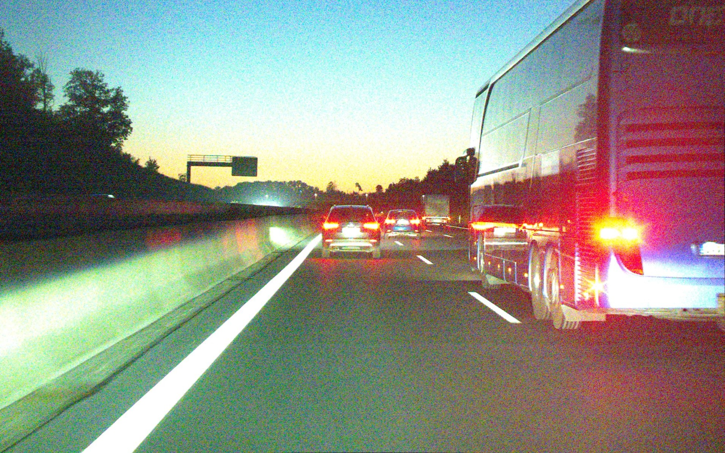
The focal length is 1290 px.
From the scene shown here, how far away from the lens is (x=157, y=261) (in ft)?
58.4

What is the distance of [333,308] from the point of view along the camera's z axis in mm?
18736

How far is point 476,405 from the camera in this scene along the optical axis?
9.86m

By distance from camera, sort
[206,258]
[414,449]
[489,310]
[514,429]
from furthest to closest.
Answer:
1. [206,258]
2. [489,310]
3. [514,429]
4. [414,449]

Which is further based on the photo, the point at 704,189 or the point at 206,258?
the point at 206,258

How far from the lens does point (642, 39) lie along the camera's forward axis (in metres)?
11.9

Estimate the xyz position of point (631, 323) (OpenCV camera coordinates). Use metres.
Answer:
(2.98, 1.11, 14.25)

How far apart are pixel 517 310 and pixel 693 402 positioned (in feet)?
28.7

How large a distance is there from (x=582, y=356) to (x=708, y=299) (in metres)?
1.69

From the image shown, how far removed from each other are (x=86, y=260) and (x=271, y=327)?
10.7ft

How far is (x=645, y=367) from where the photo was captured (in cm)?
1220

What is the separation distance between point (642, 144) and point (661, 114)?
1.07 feet

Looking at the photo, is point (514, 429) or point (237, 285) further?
point (237, 285)

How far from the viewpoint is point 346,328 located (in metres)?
16.0

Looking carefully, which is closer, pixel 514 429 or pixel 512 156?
pixel 514 429

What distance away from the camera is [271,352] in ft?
43.3

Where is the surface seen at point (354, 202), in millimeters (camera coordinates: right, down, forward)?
(-171, -543, 37011)

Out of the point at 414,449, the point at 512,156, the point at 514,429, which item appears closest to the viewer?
the point at 414,449

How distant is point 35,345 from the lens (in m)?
10.9

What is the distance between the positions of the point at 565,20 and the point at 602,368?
228 inches

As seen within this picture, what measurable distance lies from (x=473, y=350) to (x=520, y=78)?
795cm

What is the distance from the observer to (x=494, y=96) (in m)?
24.6

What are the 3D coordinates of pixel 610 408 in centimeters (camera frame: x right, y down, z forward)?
(190, 140, 978)
